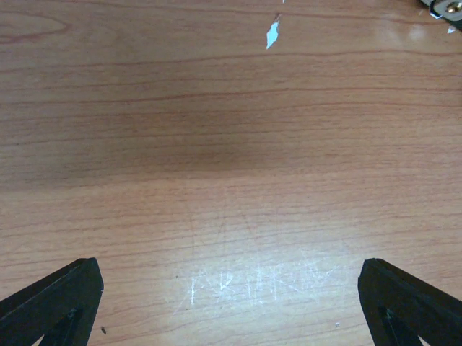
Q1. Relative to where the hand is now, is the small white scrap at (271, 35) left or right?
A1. Easy: right.

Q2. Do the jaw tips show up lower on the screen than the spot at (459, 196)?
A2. Yes.

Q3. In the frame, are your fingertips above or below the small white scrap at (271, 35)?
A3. In the frame, the fingertips are below the small white scrap at (271, 35).

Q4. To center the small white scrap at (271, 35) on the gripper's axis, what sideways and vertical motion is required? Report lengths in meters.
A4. It's 0.021 meters right and 0.075 meters up in the gripper's frame.

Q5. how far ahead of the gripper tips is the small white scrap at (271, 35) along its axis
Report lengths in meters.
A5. The small white scrap at (271, 35): 0.088 meters.

